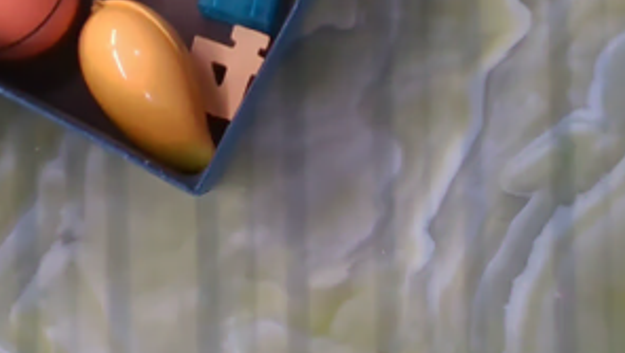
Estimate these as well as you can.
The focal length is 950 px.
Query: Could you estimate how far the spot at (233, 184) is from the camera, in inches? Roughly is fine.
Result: 17 inches from the camera.
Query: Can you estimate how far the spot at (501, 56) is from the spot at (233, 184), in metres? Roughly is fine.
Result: Best guess: 0.13 metres.
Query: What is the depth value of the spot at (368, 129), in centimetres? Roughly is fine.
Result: Looks like 43 centimetres.
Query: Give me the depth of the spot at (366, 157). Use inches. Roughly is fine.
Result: It's about 17 inches away.
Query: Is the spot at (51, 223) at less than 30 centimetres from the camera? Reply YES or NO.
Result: NO
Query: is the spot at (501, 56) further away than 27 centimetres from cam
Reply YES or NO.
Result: YES
